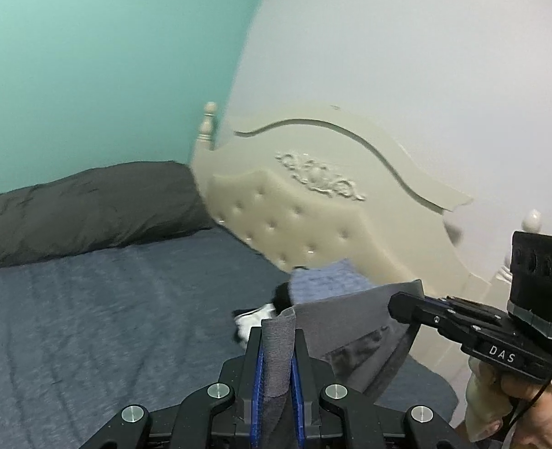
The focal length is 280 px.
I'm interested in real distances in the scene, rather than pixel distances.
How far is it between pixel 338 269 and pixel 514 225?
0.564m

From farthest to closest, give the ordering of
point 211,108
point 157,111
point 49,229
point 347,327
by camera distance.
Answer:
point 211,108, point 157,111, point 49,229, point 347,327

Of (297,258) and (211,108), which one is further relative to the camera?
(211,108)

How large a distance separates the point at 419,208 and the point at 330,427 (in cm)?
77.7

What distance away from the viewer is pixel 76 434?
311mm

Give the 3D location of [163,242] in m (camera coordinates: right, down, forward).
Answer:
(-0.448, 0.064, 1.063)

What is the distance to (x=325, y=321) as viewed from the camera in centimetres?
14.0

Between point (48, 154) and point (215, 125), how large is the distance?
832 millimetres

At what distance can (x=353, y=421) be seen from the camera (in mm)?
58

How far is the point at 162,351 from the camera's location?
59.5 centimetres

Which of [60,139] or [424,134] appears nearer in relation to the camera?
[424,134]

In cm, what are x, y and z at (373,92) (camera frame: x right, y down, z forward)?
(33.7, -47.0, 87.3)

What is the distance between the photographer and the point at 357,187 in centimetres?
84.9

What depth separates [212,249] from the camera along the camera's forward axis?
110.4 cm

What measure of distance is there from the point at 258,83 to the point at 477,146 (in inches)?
38.51

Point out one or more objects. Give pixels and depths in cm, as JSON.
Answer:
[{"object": "blue bedspread", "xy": [46, 338], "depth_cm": 48.2}, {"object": "grey garment", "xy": [347, 315], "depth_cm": 15.3}, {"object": "cream tufted headboard", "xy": [320, 214], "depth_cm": 93.7}]

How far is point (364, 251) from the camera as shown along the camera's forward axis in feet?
2.747

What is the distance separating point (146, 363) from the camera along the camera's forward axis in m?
0.544
